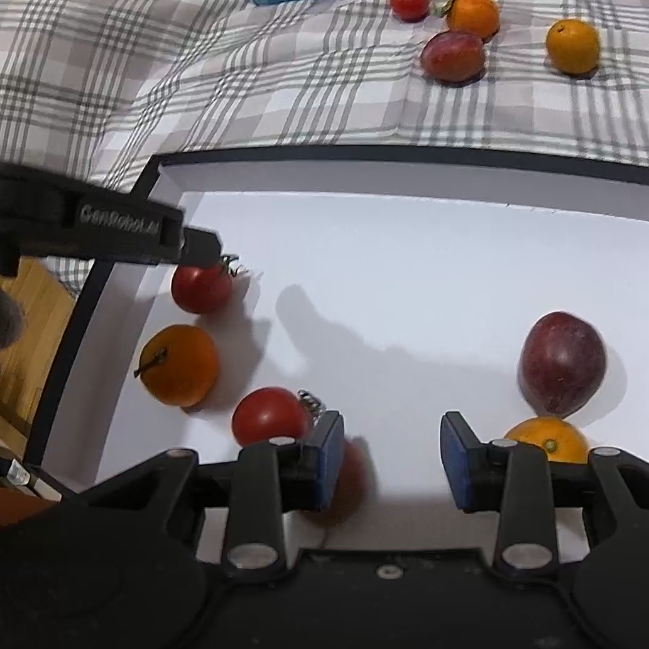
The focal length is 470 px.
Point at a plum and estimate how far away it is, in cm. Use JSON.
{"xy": [562, 362], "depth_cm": 18.1}
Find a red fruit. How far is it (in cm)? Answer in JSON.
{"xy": [409, 2], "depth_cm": 33.5}
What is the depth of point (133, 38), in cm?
39.2
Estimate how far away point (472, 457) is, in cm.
10.1
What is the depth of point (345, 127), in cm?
30.5
